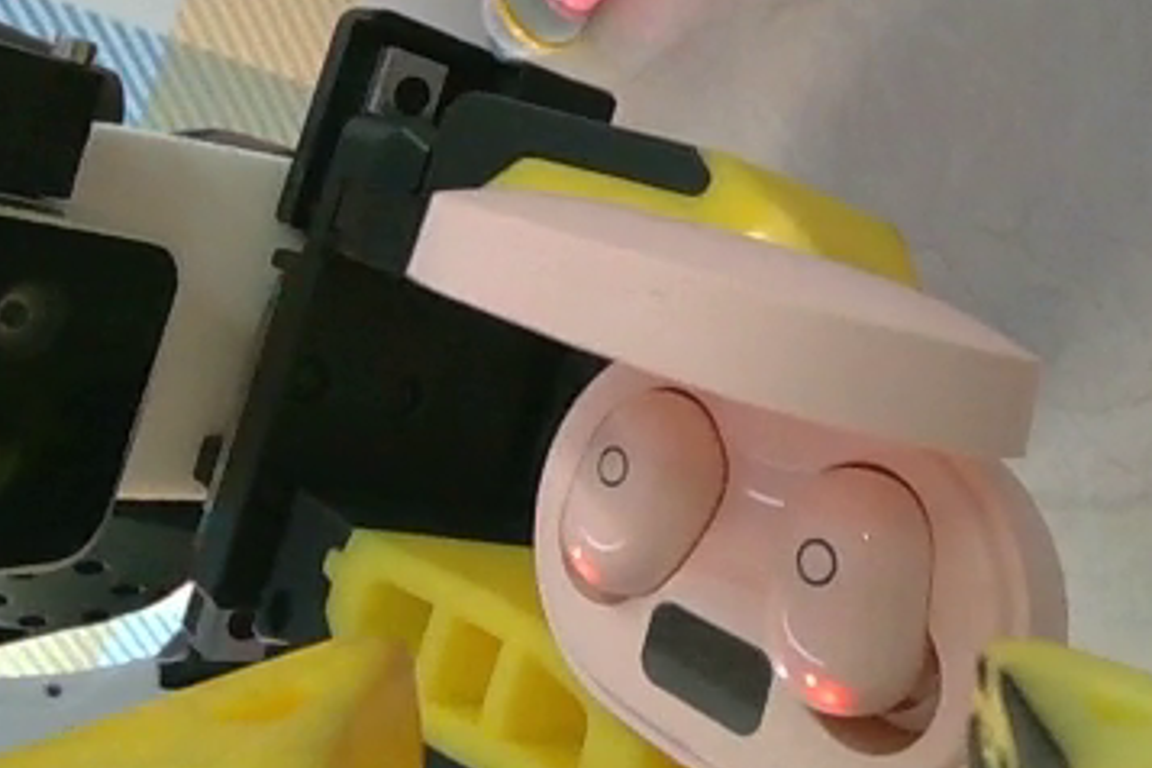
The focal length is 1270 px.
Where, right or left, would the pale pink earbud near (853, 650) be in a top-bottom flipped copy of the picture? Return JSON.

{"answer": "right"}

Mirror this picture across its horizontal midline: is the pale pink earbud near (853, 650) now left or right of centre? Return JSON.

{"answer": "right"}

